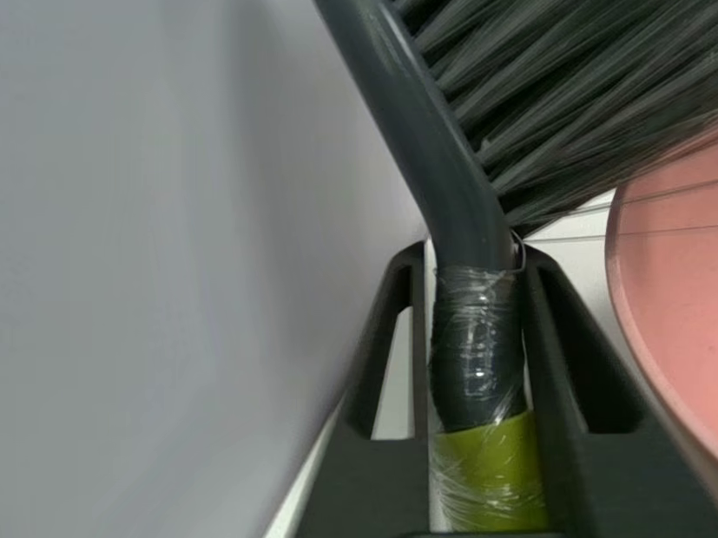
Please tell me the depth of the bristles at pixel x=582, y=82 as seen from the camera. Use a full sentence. The bristles at pixel x=582, y=82 is at a depth of 0.101m.
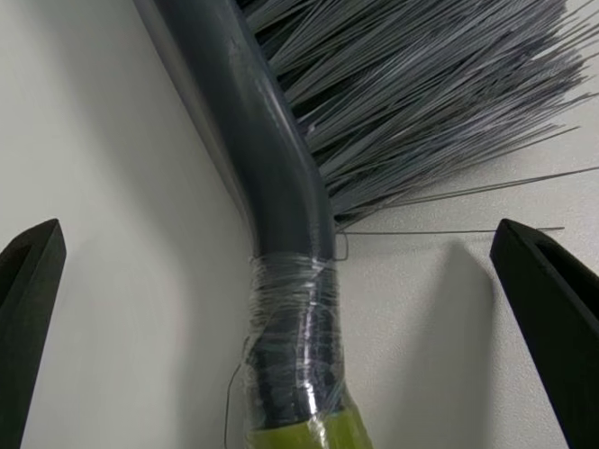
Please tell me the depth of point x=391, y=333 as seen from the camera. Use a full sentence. Point x=391, y=333 is at a depth of 0.134m.
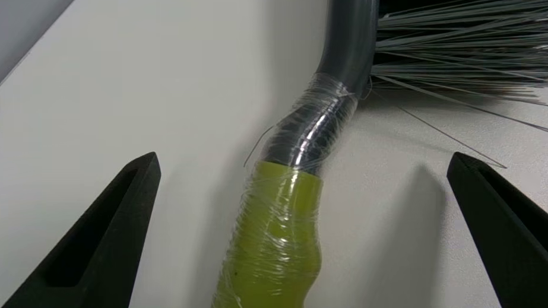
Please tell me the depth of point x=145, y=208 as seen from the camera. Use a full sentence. Point x=145, y=208 is at a depth of 0.107m.
